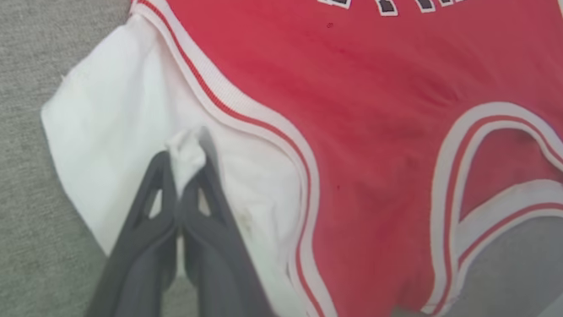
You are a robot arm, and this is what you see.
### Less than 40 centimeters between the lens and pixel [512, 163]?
yes

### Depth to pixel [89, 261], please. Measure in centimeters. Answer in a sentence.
Looking through the camera, pixel [89, 261] is about 13 centimeters away.

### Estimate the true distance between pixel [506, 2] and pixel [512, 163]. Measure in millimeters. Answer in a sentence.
The 3D distance between pixel [506, 2] and pixel [512, 163] comes to 126 millimeters.

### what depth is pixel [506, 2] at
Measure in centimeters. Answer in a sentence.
In this image, the depth of pixel [506, 2] is roughly 31 centimeters.

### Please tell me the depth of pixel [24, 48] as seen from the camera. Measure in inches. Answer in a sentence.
Pixel [24, 48] sits 5 inches from the camera.

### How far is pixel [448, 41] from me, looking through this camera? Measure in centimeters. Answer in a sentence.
Pixel [448, 41] sits 26 centimeters from the camera.

